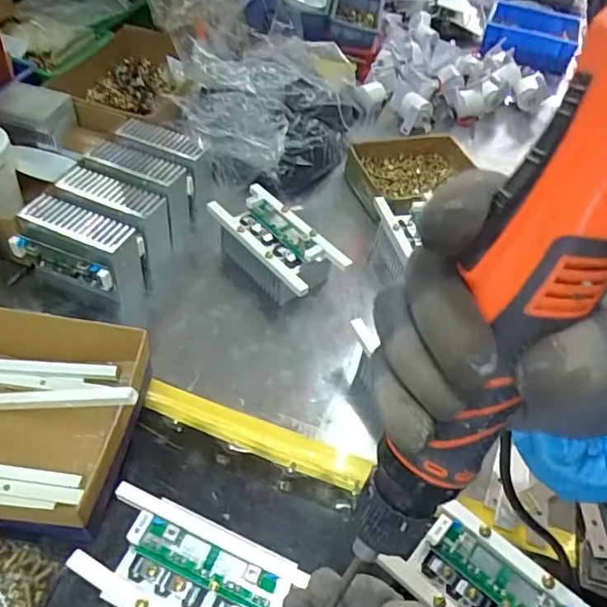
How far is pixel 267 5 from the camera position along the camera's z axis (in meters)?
0.729

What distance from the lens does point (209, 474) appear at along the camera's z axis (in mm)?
500

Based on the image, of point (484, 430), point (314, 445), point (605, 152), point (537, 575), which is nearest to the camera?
point (605, 152)

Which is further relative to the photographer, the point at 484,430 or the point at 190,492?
the point at 190,492

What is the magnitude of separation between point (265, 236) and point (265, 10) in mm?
324

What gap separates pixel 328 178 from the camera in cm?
84.2

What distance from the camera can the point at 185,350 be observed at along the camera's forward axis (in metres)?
0.598

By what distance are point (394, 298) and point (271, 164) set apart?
23.46 inches

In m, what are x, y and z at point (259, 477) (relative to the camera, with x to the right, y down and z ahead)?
(-0.041, 0.160, 0.506)

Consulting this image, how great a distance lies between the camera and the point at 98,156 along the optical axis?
0.664 metres

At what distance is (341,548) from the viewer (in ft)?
1.546

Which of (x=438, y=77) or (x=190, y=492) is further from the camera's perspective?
(x=438, y=77)

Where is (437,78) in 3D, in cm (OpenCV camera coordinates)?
(24.5, -41.1, 101.0)

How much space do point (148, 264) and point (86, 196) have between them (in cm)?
10.2

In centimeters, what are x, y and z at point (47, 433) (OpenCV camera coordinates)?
(-24.0, 12.2, 51.7)

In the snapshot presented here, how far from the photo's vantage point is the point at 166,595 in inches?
15.41

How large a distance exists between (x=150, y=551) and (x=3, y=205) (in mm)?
466

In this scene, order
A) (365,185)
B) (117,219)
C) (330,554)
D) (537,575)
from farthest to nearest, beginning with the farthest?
1. (365,185)
2. (117,219)
3. (330,554)
4. (537,575)

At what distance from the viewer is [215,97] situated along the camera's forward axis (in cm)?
73.7

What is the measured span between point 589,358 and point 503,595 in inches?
12.51

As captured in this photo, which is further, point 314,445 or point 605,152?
point 314,445

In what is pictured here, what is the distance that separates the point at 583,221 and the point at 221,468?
1.354 ft

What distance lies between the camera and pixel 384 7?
1.144 m
